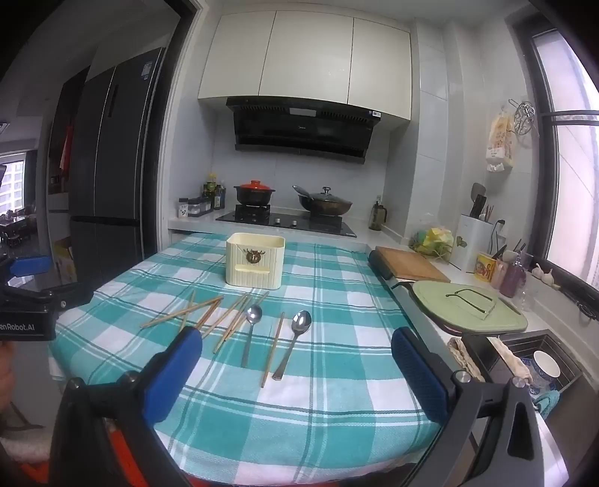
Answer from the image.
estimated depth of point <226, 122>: 55.8 inches
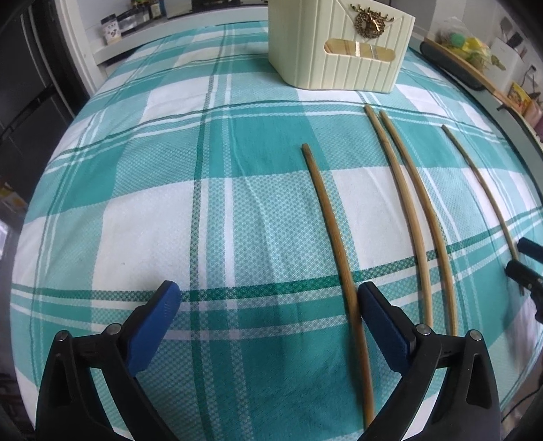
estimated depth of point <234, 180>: 5.7 inches
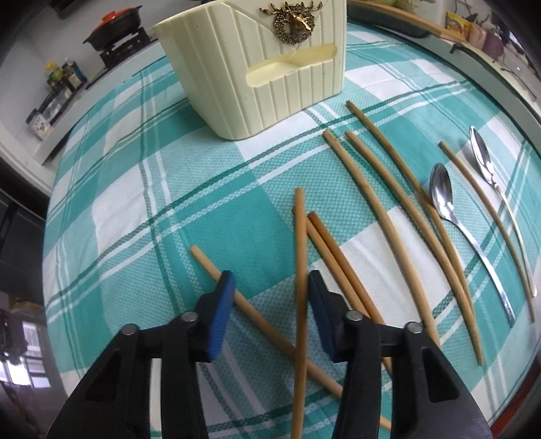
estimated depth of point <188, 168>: 6.9 inches
